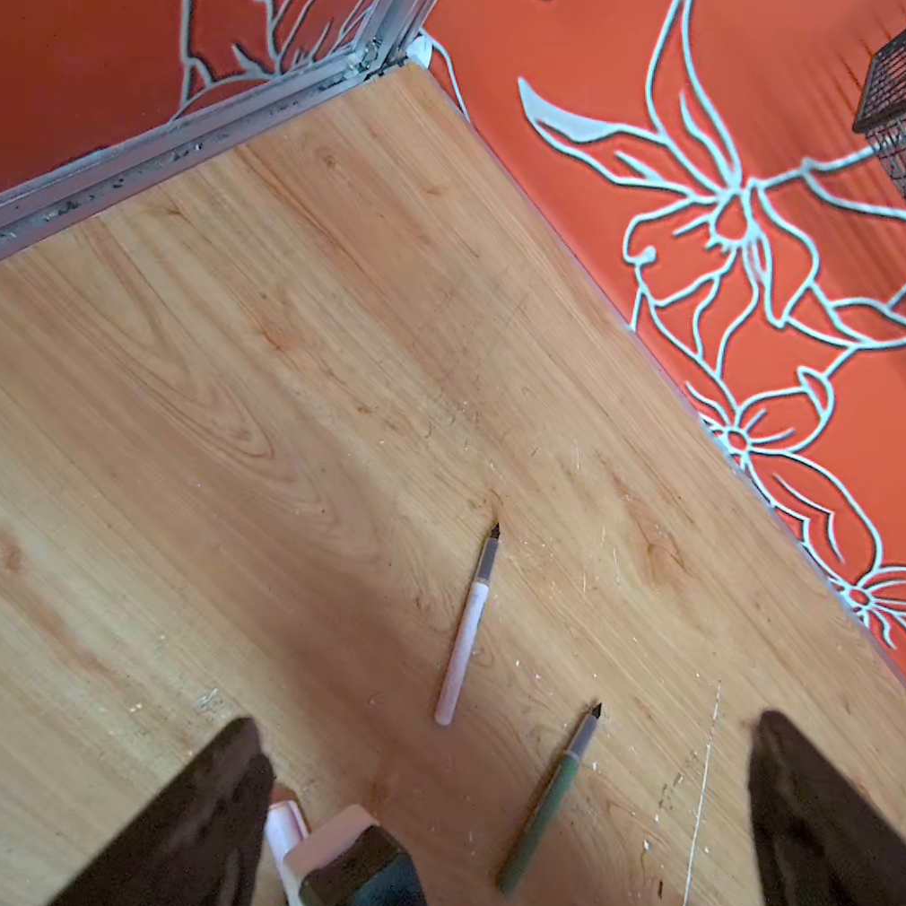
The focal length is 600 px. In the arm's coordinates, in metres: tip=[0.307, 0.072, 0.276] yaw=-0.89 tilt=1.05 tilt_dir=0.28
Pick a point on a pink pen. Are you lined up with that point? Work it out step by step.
Pink pen: at (467, 639)
Going straight down, the gripper lands at: (179, 734)
Offset right in the image ≈ 0.153 m
Offset up in the image ≈ 0.049 m
Image right, in the arm's axes = (cos(yaw), sin(yaw)) = (cos(-0.89), sin(-0.89)) = (0.629, -0.777)
Image up, in the arm's axes = (-sin(yaw), cos(yaw)) = (0.777, 0.629)
Move = offset right * image right + offset up * image up = 0.153 * (0.629, -0.777) + 0.049 * (0.777, 0.629) = (0.134, -0.088) m
Goal = tip + move = (0.307, 0.072) + (0.134, -0.088) = (0.441, -0.016) m
Distance to move = sqrt(0.134^2 + (-0.088)^2) = 0.160 m
Lined up (within 0.02 m)? 0.160 >= 0.02, so no
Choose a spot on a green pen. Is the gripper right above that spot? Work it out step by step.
Green pen: at (545, 806)
Going straight down, the gripper lands at: (179, 734)
Offset right in the image ≈ 0.217 m
Offset up in the image ≈ -0.040 m
Image right, in the arm's axes = (cos(yaw), sin(yaw)) = (cos(-0.89), sin(-0.89)) = (0.629, -0.777)
Image up, in the arm's axes = (-sin(yaw), cos(yaw)) = (0.777, 0.629)
Move = offset right * image right + offset up * image up = 0.217 * (0.629, -0.777) + (-0.040) * (0.777, 0.629) = (0.105, -0.194) m
Goal = tip + move = (0.307, 0.072) + (0.105, -0.194) = (0.412, -0.122) m
Distance to move = sqrt(0.105^2 + (-0.194)^2) = 0.221 m
Lined up (within 0.02 m)? 0.221 >= 0.02, so no
